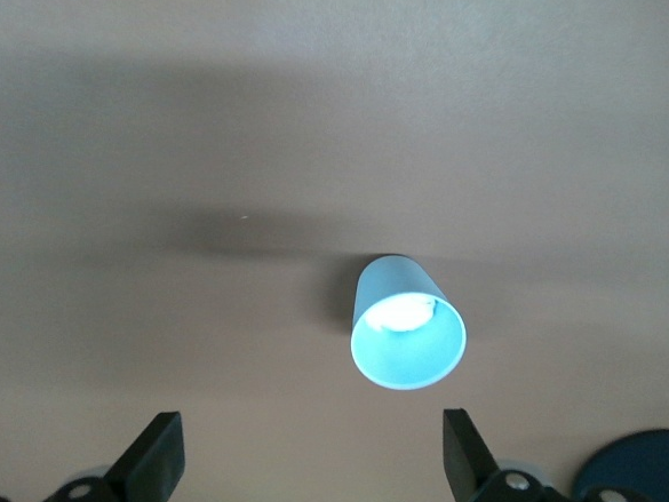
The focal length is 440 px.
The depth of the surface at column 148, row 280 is 35.9 centimetres.
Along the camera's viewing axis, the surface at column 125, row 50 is 29.1 centimetres out.
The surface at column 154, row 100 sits 30.4 centimetres from the camera.
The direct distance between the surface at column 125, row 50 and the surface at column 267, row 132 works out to 10.4 centimetres.
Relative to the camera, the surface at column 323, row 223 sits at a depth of 34.1 centimetres.
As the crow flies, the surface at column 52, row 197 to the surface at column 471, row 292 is 33.5 centimetres.
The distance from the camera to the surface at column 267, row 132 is 31.3 centimetres.
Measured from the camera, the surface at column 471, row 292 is 36.8 centimetres away.
